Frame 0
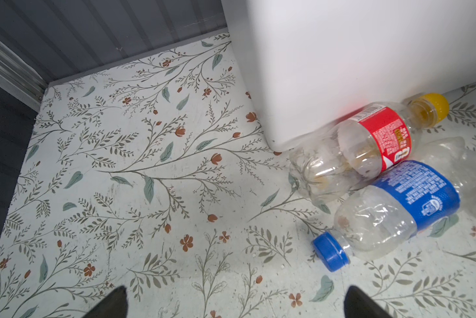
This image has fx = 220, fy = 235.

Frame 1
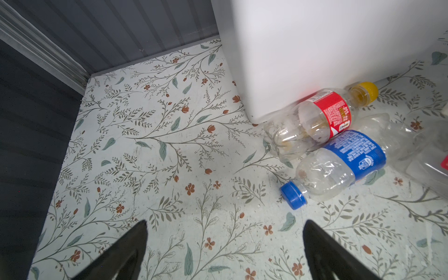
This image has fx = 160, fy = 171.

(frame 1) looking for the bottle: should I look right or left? Right.
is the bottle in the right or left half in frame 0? Right.
